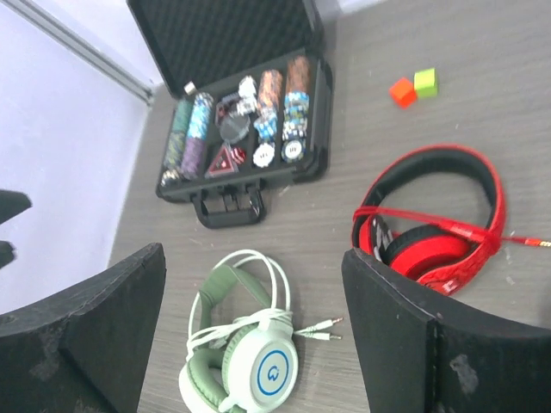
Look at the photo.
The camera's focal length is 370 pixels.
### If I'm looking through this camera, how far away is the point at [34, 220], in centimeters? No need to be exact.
About 74 cm.

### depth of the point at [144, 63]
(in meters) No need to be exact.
I'd estimate 0.90 m.

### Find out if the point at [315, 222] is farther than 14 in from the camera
yes

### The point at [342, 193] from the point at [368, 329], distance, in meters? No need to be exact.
Straight line: 0.43 m.

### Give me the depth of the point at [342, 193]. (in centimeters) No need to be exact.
It's roughly 54 cm from the lens.

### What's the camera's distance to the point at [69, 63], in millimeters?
Around 831 mm.

